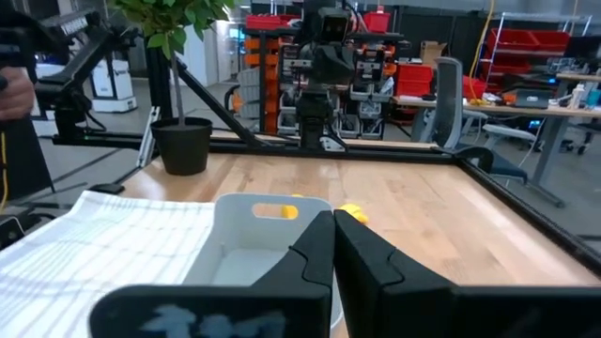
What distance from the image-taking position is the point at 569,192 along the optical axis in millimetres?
2542

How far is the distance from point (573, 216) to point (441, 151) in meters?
2.185

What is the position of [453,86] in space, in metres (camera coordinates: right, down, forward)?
(0.818, -0.445, 1.615)

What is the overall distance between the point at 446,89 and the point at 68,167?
2868 millimetres

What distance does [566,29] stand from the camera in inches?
143.01

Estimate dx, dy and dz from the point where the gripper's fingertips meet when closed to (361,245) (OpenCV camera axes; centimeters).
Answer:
(0.4, 0.0, -3.5)

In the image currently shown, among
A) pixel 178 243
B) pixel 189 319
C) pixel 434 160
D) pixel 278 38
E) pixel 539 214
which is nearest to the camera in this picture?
pixel 189 319

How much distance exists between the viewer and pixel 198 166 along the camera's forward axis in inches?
23.13

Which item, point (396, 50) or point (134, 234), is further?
point (396, 50)

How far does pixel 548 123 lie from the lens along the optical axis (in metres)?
2.504

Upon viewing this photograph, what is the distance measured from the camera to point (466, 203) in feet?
1.763

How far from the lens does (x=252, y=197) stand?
1.226 feet

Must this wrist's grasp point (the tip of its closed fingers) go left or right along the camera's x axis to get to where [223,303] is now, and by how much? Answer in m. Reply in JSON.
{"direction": "left", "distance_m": 0.019}

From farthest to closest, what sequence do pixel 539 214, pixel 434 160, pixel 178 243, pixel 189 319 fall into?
pixel 434 160 → pixel 539 214 → pixel 178 243 → pixel 189 319

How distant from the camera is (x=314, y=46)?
50.6 centimetres

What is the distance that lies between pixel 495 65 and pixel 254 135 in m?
3.850

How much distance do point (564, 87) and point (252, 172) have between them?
379.6cm

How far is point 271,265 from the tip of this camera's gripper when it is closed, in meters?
0.274

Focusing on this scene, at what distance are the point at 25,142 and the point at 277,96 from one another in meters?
1.749

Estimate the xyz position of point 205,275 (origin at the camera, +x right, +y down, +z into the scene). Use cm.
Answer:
(-10.0, 11.0, 31.5)

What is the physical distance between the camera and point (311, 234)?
0.082 m

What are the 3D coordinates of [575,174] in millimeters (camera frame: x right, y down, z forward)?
(2706, 44, 2954)

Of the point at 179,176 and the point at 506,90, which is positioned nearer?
the point at 179,176

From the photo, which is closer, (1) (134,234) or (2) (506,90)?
(1) (134,234)

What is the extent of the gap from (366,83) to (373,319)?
215.2 centimetres

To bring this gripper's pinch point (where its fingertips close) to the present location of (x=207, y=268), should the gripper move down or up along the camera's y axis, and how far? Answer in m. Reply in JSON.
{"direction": "down", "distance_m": 0.085}

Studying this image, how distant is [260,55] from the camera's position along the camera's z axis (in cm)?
239.2
